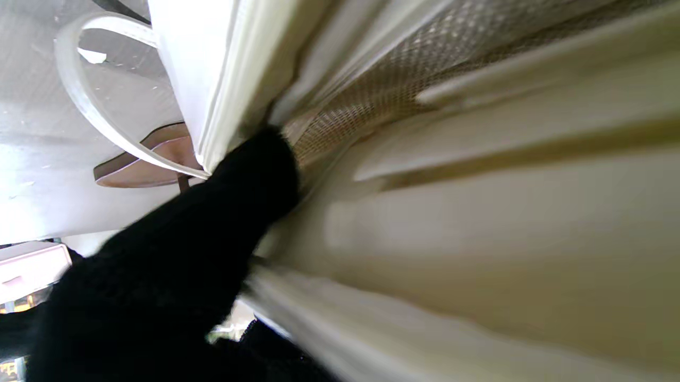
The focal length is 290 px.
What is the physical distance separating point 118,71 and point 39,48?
3.9cm

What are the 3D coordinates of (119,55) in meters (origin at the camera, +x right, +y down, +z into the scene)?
(-0.132, -0.091, 0.178)

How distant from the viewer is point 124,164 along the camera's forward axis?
328mm

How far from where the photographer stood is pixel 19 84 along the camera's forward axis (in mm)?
182

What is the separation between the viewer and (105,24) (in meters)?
0.146

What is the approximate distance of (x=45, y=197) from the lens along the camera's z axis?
418 millimetres

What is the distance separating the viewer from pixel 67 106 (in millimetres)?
220

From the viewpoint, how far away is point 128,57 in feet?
0.594

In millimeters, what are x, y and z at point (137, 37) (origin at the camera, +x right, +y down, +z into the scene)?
(-108, -92, 160)

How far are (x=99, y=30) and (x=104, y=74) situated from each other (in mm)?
42

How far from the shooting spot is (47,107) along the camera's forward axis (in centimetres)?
21.5

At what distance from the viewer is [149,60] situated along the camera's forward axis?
0.620 ft

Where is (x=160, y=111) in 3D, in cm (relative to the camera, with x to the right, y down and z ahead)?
(-15.2, -8.2, 25.6)

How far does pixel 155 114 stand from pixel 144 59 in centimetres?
8.1

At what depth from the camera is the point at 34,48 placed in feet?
0.516
